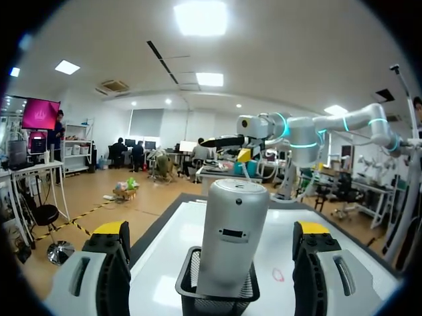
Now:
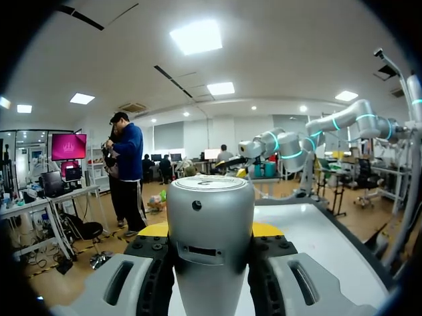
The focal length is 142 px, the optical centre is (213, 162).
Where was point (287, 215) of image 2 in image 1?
[290, 223]
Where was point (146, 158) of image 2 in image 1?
[120, 141]
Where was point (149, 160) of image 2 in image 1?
[122, 145]
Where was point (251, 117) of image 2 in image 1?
[233, 114]
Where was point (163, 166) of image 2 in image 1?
[135, 152]
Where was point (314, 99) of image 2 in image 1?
[302, 108]
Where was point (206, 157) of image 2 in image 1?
[181, 149]
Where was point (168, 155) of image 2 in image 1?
[143, 142]
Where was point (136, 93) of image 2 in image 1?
[122, 69]
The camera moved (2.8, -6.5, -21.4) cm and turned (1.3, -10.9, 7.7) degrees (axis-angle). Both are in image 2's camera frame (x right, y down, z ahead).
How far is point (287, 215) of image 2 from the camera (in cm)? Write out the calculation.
In image 1: (290, 223)
Lens distortion: too large to triangulate
Depth by eye ~ 56.4 cm
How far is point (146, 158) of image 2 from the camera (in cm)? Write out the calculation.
In image 1: (120, 141)
Lens distortion: too large to triangulate
Depth by eye ~ 542.6 cm
